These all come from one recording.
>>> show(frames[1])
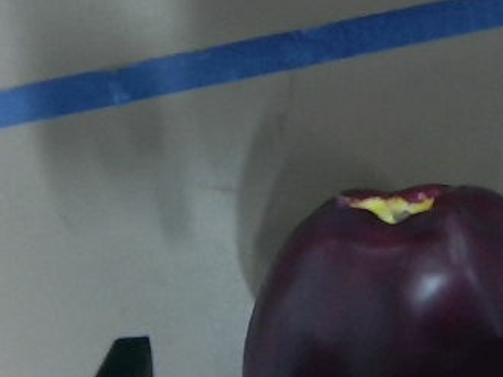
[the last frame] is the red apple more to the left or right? Right.
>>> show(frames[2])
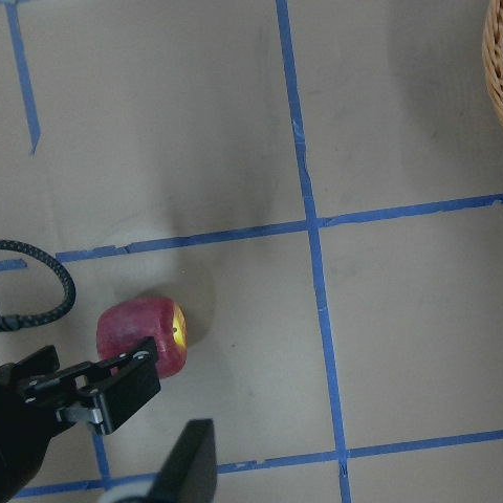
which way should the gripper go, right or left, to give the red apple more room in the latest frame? Right.
